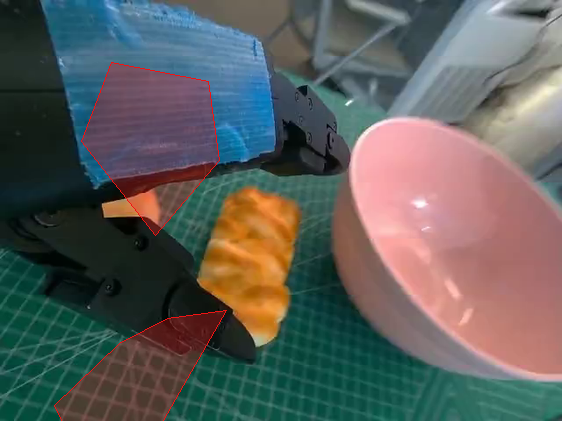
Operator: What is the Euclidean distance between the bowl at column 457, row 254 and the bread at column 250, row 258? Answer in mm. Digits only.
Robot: 210
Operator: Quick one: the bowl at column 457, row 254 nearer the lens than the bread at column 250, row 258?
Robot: No
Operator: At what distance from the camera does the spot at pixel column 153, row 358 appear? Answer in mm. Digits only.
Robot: 205
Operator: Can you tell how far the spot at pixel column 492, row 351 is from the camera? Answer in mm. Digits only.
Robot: 238
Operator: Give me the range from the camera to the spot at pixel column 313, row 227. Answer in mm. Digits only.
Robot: 307
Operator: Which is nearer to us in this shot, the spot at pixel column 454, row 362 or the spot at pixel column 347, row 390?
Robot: spot at pixel column 454, row 362
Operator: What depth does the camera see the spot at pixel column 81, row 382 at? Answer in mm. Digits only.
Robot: 186
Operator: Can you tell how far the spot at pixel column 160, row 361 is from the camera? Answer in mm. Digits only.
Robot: 205
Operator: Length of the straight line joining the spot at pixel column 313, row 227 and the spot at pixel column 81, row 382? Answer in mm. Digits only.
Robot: 201
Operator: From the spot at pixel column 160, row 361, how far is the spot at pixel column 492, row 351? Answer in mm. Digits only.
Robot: 223
